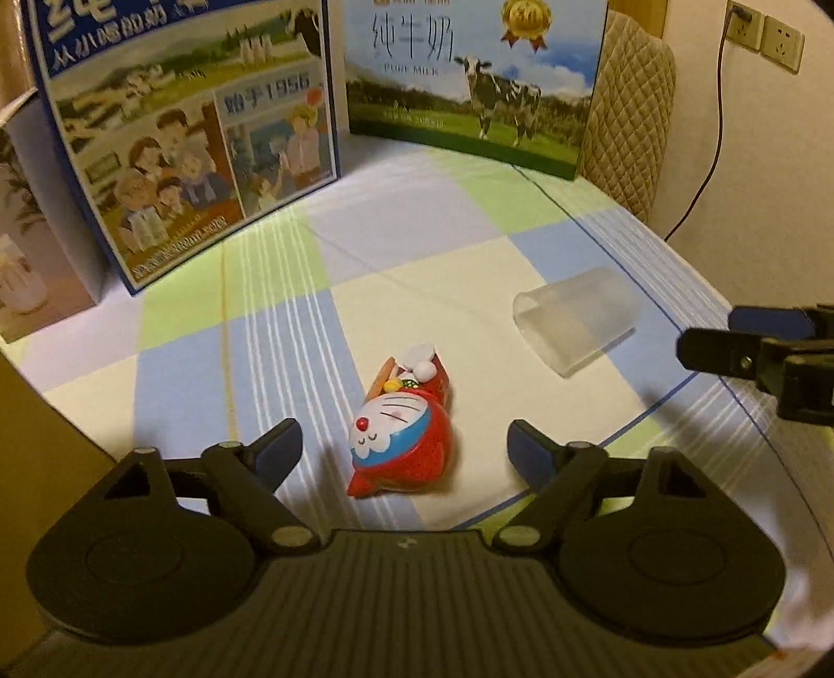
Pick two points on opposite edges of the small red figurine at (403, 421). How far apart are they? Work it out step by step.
Real size ≈ 4.0 cm
Edge pixels: (354, 419), (450, 423)
Apparent size = √((450 − 354)² + (423 − 419)²) = 96 px
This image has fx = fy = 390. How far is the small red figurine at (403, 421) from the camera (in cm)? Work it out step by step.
Depth = focal length × real size / apparent size = 390 × 4.0 / 96 = 16.2 cm
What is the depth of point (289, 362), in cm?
22.2
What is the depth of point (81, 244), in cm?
22.6
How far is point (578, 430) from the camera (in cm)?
19.2
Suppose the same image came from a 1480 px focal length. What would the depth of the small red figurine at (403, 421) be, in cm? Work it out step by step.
Depth = focal length × real size / apparent size = 1480 × 4.0 / 96 = 61.7 cm
